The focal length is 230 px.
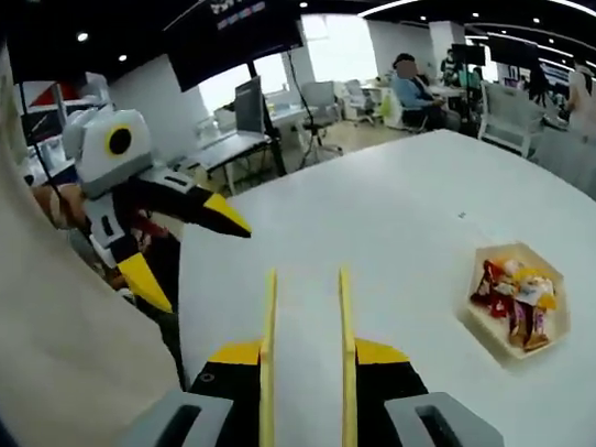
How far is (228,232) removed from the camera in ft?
0.628

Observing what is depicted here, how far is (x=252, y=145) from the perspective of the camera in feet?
2.601

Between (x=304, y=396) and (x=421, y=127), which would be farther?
(x=421, y=127)

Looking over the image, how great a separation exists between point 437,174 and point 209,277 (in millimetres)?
638

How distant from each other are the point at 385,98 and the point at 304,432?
4274 mm

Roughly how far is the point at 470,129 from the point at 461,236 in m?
3.356

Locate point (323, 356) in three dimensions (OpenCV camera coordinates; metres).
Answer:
(0.032, 0.169, 0.262)

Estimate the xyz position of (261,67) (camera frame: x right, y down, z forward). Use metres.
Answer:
(-0.780, -3.168, 3.926)

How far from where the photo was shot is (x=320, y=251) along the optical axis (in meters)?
0.425

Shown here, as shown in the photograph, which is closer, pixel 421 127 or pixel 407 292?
pixel 407 292

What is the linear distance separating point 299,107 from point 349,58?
3.312 meters

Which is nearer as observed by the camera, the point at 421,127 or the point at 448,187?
the point at 448,187

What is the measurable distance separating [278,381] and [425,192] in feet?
1.675

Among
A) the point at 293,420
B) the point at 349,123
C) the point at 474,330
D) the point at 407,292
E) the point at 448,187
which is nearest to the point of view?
the point at 293,420

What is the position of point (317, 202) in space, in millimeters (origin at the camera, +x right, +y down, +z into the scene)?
(47, -53, 571)

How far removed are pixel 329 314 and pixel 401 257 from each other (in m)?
0.160

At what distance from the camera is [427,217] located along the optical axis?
16.95 inches

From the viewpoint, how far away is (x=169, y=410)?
43mm

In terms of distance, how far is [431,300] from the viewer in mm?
283

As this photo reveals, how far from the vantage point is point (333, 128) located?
4.241m

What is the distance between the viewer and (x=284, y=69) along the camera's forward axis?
13.359 ft

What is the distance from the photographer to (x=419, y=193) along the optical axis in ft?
1.669

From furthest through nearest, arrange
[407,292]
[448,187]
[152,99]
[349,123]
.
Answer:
[349,123] → [152,99] → [448,187] → [407,292]
